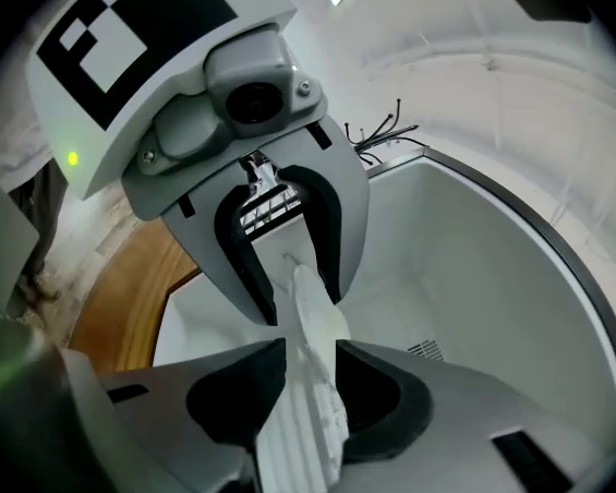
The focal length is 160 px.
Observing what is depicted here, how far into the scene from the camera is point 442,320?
0.21m

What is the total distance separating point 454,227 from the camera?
0.515 feet

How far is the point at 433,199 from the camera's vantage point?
0.18 meters

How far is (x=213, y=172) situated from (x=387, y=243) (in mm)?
251

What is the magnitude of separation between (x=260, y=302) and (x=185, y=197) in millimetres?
83

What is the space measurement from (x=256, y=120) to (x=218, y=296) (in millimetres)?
257

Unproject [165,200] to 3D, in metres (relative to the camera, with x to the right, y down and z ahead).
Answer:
(-0.082, -0.028, 0.076)

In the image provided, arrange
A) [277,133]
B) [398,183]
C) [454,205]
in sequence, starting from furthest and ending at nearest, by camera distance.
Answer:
[398,183] → [454,205] → [277,133]

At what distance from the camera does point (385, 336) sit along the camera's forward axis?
0.24 meters

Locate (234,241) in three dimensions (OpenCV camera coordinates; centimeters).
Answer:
(-4.7, -0.3, 10.1)

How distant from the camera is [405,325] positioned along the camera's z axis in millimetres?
240

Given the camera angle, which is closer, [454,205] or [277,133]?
[277,133]

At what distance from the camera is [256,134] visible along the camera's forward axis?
0.08 m

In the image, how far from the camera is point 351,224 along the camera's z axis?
0.355 ft

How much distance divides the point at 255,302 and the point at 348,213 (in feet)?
0.28

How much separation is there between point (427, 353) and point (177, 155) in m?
0.36

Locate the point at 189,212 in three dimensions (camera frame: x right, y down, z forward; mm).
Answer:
(-72, -22, 87)

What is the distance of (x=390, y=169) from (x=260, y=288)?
203 mm

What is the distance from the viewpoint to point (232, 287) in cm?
10.1

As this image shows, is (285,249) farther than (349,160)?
Yes

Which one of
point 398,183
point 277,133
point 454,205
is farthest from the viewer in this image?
point 398,183

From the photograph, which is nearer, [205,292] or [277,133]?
[277,133]

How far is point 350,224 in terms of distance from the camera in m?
0.11
